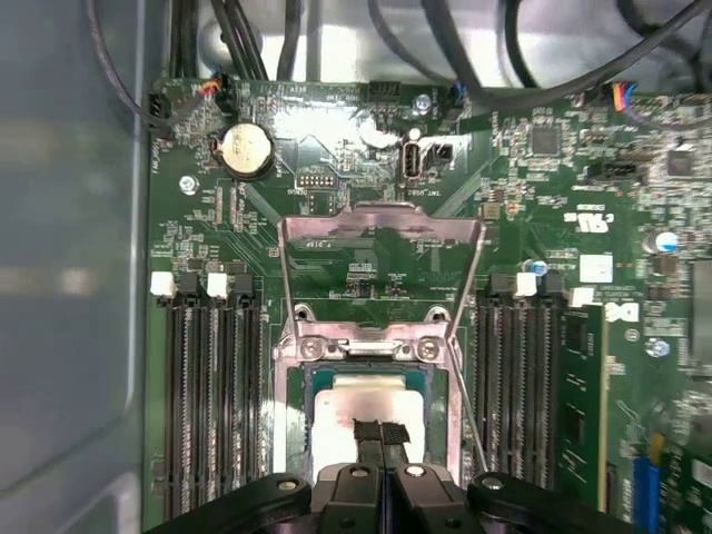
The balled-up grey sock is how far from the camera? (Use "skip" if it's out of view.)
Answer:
skip
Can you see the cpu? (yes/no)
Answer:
Yes.
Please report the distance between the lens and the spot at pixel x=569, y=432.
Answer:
16.9 centimeters.
